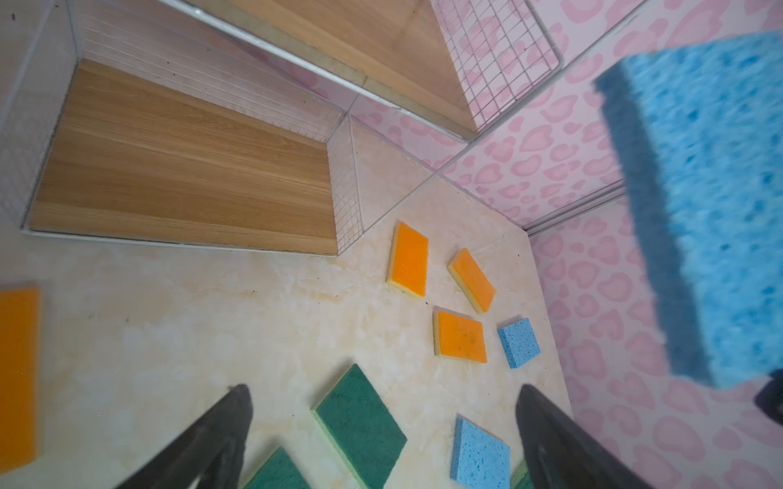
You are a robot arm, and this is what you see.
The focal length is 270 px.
Prompt: Between the blue sponge seen at [482, 454] and the green sponge seen at [357, 421], which has the larger pixel column number, counting from the image's left edge: the blue sponge seen at [482, 454] or the green sponge seen at [357, 421]?
Response: the blue sponge

Prompt: To switch this shot from landscape to portrait, suppose you rotate it a quarter turn to the left, counterclockwise. Would the green sponge seen at [357, 421] then sit below or above the blue sponge seen at [482, 454]?
Response: below

